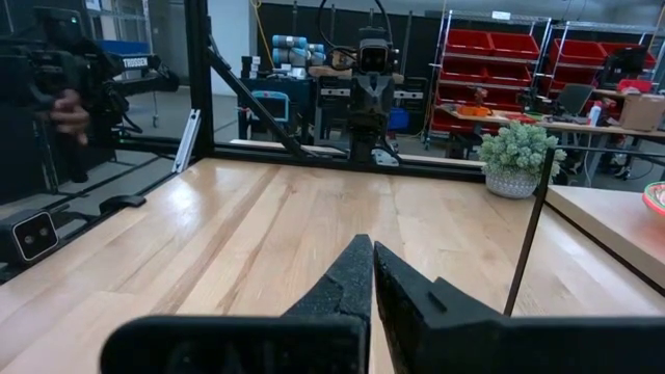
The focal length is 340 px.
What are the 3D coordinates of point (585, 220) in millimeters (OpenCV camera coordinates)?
(179, 22, 238)

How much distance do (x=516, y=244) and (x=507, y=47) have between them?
3.88 m

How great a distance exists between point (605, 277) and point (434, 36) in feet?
13.13

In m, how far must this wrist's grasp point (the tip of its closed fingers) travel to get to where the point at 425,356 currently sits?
0.05

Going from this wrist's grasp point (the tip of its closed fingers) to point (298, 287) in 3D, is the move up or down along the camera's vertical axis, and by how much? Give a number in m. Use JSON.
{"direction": "down", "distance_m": 0.087}

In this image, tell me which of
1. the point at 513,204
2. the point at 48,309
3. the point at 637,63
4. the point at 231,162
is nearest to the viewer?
the point at 48,309

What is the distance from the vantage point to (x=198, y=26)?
0.66 meters

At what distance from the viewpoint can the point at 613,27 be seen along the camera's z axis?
355.3cm

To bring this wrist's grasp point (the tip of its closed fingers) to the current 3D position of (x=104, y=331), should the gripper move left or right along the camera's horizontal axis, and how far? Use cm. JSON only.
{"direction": "left", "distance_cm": 21.0}

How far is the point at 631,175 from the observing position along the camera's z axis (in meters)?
3.39

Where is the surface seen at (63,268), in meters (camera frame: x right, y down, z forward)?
(-0.295, 0.086, 0.364)

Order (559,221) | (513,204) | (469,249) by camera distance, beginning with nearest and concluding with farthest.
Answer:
(469,249)
(559,221)
(513,204)

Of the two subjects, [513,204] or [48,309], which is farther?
[513,204]

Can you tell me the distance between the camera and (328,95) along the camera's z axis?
58.2 centimetres

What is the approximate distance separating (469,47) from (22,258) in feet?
13.47

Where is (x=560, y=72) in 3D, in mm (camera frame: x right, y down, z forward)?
(2446, -1272, 3617)

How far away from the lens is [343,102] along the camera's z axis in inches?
22.79

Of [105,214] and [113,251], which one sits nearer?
[113,251]

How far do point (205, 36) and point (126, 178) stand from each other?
9.054ft

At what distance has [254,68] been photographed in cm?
271.7

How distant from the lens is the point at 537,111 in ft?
10.29

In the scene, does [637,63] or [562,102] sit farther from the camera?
[637,63]

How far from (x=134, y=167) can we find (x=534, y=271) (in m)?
3.47

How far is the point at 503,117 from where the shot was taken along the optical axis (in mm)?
2852

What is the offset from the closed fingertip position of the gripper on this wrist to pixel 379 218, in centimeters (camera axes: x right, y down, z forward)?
(6.1, 2.8, 42.5)

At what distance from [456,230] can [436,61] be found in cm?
384.6

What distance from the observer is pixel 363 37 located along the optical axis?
1.991 feet
